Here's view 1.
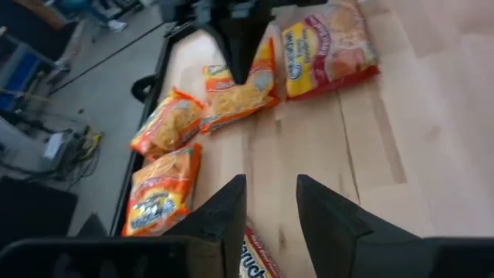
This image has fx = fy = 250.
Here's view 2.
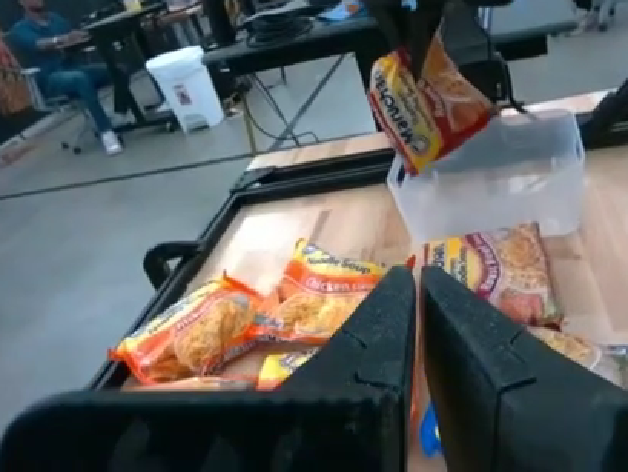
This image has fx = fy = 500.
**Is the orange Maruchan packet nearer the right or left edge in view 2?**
right

